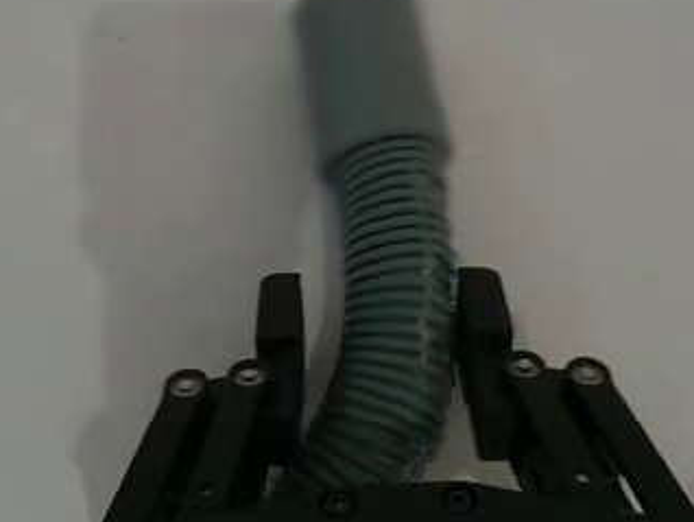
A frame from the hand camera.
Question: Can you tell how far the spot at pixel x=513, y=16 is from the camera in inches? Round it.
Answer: Around 7 inches.

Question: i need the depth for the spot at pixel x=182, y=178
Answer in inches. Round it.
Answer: Around 7 inches.

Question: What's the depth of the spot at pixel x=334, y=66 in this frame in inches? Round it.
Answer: Around 7 inches.

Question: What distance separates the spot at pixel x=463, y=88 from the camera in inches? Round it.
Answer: Around 7 inches.

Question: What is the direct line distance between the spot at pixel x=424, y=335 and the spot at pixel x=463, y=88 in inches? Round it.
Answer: Around 2 inches.

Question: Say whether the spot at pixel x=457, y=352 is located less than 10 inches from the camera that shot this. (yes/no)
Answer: Yes.

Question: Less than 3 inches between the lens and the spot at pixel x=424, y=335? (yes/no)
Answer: No.

